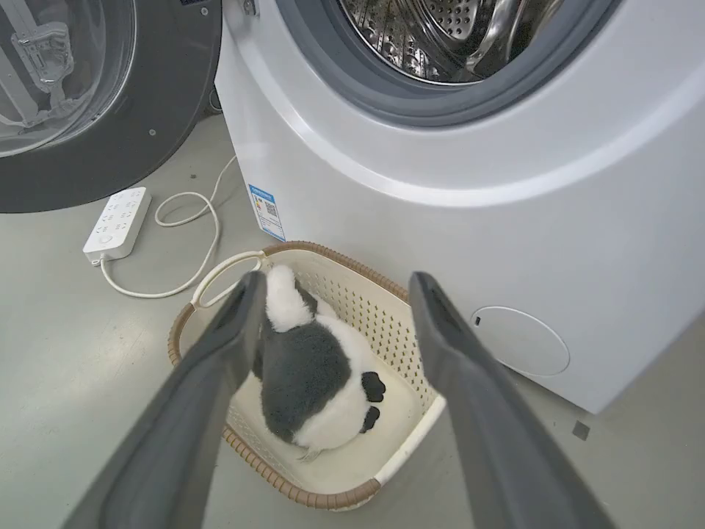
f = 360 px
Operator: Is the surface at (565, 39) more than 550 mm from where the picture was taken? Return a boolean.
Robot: False
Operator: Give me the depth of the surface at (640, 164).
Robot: Around 254 mm
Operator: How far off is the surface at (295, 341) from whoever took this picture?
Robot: Around 422 mm
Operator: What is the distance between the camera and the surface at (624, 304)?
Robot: Around 326 mm
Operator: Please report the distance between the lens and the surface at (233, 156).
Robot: Around 1002 mm
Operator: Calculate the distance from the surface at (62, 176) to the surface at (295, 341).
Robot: Around 343 mm
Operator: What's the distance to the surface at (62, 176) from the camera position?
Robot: Around 400 mm
